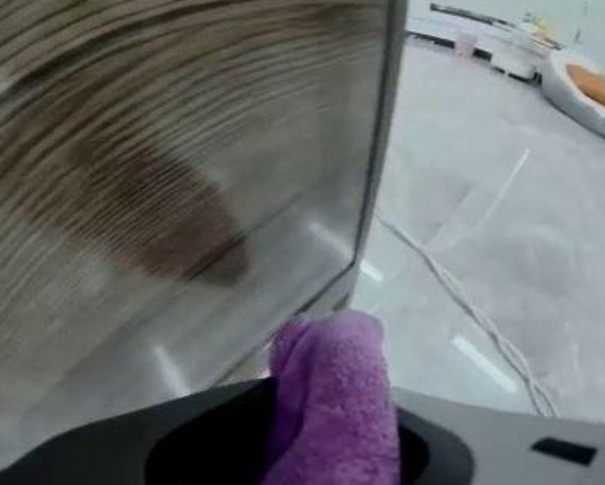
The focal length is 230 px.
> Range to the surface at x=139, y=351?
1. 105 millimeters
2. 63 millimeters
1
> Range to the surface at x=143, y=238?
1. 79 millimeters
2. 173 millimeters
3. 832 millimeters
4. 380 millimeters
1
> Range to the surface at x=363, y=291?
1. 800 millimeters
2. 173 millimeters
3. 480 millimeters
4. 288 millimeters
3
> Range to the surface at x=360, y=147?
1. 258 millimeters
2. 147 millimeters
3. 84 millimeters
2
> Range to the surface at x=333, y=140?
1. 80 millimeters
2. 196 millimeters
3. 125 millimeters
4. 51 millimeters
3
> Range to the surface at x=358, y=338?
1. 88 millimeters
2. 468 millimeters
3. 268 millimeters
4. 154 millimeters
1
